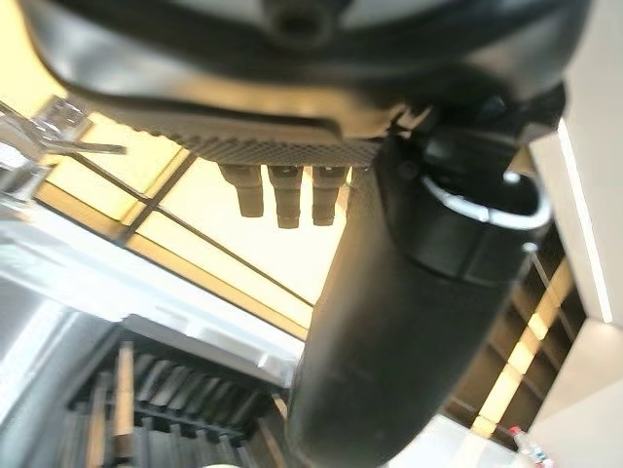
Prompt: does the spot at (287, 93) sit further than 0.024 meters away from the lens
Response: Yes.

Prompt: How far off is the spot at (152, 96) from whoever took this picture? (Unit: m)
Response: 0.051 meters.

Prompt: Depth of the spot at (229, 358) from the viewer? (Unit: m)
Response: 0.371 meters.

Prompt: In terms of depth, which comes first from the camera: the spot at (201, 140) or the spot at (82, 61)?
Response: The spot at (82, 61).

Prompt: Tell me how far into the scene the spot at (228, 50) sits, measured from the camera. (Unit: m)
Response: 0.042 meters.

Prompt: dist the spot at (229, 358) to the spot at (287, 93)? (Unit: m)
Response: 0.378 meters.

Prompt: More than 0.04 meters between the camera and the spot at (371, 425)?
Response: Yes.

